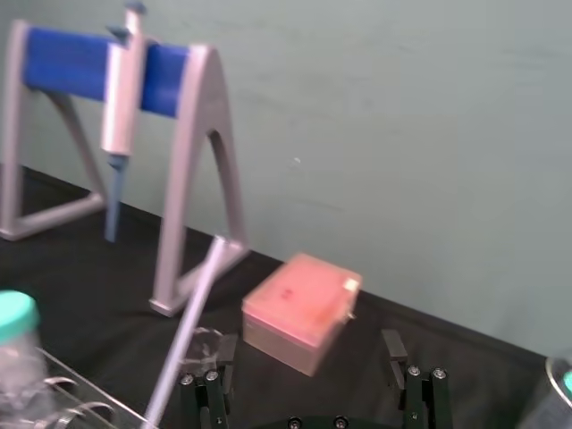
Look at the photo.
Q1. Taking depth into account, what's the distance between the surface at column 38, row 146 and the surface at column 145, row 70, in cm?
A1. The distance is about 103.8 cm.

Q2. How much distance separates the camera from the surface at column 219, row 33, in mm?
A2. 705 mm, roughly.

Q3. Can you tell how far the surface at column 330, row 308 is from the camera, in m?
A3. The surface at column 330, row 308 sits about 0.343 m away.

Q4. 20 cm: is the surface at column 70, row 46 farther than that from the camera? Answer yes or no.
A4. yes

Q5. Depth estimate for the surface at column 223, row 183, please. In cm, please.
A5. Somewhere near 43.0 cm.

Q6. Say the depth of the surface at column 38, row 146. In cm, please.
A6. It's roughly 114.2 cm from the lens.

